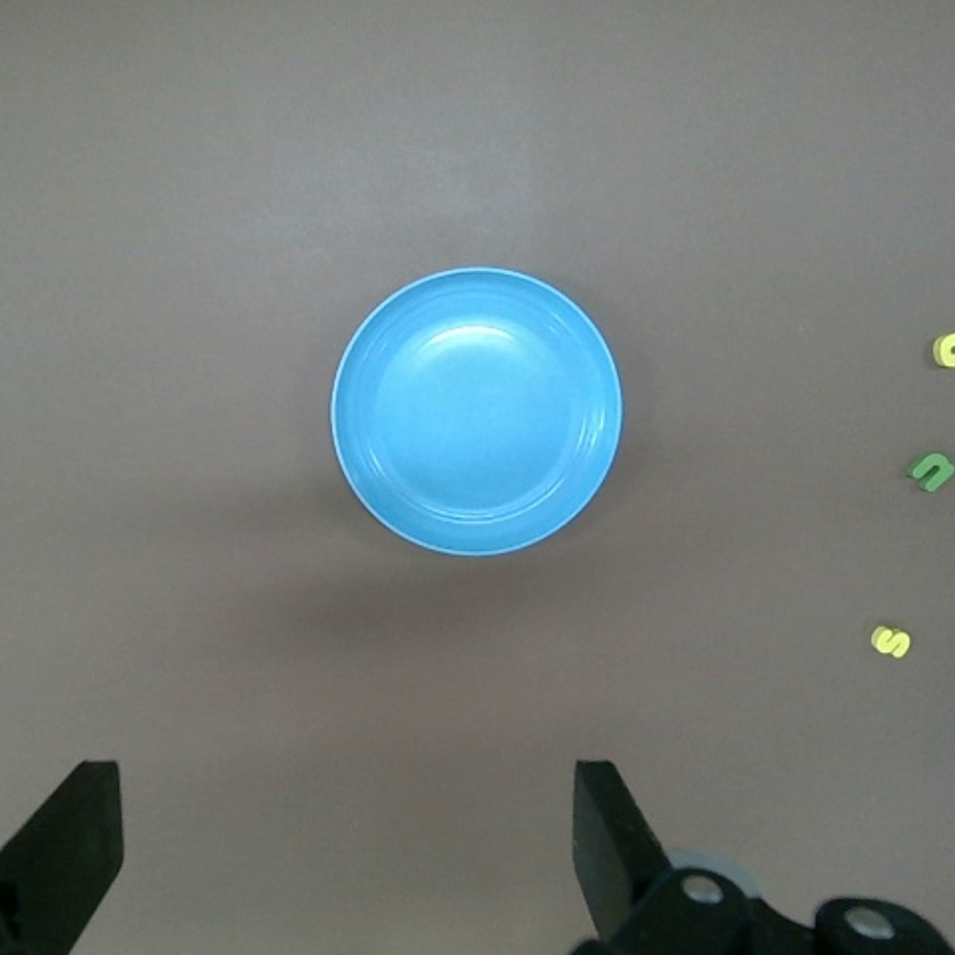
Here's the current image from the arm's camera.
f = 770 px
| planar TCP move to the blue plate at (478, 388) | 66 millimeters right; 97 millimeters up |
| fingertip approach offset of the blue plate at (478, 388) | 384 millimeters |
